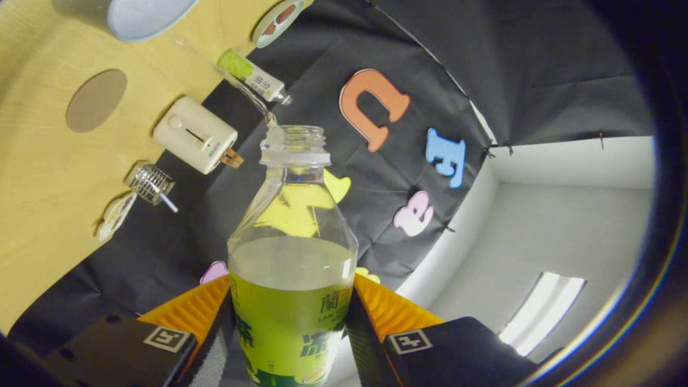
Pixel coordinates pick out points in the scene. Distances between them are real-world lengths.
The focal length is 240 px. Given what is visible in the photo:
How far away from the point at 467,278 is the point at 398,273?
736 mm

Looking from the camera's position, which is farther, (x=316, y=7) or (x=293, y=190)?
(x=316, y=7)

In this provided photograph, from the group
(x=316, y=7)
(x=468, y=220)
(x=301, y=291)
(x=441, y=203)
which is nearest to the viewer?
(x=301, y=291)

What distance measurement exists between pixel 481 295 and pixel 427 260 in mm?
618

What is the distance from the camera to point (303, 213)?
0.098 m

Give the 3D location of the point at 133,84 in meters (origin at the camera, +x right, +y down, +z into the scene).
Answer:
(-0.341, -0.207, 0.251)

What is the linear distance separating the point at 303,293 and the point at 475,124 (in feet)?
4.792

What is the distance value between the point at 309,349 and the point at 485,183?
5.641ft

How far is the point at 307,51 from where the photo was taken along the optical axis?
0.732 m

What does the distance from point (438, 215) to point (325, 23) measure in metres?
1.191

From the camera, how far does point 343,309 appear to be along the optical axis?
0.345 feet

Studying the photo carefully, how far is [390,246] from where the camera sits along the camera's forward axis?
3.903ft

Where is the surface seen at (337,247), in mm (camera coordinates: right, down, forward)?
(-2, 26, 100)

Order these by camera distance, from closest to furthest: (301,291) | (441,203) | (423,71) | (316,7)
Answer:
1. (301,291)
2. (316,7)
3. (423,71)
4. (441,203)

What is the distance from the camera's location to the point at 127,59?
0.190m

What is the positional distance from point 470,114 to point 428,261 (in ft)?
3.360

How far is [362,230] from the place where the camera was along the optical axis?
105.8cm

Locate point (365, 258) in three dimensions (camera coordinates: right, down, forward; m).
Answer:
(0.116, 0.357, 1.143)

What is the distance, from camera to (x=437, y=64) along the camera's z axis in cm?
97.9

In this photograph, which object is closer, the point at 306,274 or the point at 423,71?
the point at 306,274

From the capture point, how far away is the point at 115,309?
20.78 inches

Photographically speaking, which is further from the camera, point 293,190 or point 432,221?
point 432,221

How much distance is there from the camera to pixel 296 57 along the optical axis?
0.726 m
